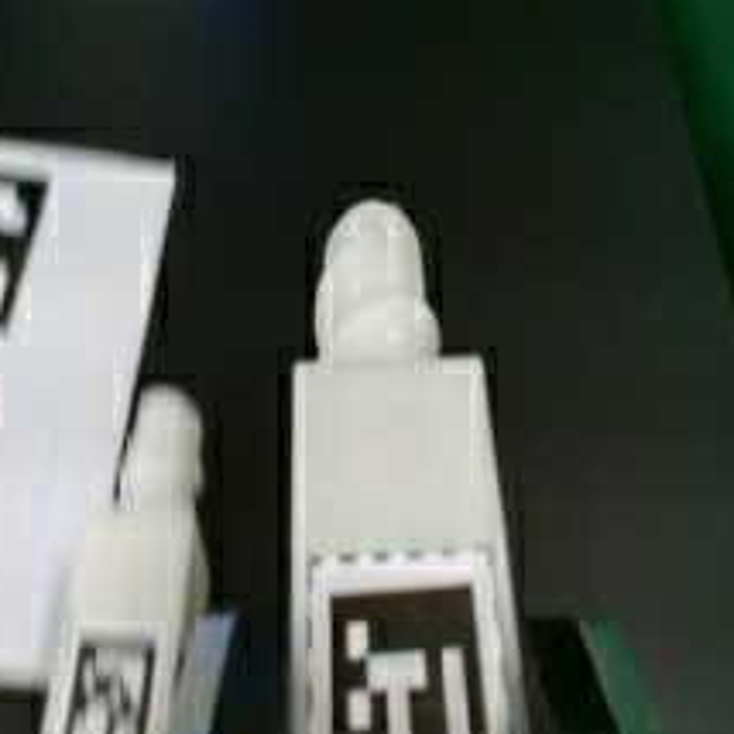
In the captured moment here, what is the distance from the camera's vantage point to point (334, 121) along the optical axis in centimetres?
26.3

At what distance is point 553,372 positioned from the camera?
223 mm

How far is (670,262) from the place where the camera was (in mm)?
250

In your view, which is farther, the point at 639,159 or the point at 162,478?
the point at 639,159

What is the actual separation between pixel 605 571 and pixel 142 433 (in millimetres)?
161

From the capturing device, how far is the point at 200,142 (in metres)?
0.250

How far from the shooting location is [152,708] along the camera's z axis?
0.138 m

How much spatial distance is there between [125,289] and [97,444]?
41 millimetres

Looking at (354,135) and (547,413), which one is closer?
(547,413)

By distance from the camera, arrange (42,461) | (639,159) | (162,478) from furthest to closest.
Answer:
(639,159) > (42,461) > (162,478)

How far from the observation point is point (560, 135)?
0.900 ft

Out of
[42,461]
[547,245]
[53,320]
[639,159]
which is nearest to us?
[42,461]

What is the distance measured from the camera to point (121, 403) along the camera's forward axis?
20.0cm

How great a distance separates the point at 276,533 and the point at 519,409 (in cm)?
9.8

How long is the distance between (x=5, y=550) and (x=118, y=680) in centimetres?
6.7

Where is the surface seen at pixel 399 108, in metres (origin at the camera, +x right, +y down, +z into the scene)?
(0.016, -0.073, 0.270)

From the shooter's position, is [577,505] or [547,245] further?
[547,245]

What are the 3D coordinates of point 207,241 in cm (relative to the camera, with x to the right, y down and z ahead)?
(-6.8, -3.0, 23.0)

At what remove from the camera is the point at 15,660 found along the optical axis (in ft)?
0.545

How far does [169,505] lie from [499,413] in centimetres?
12.3

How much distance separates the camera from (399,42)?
0.288 meters

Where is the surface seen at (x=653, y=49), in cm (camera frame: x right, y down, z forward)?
(16.1, -10.1, 30.7)

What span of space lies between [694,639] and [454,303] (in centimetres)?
11.1
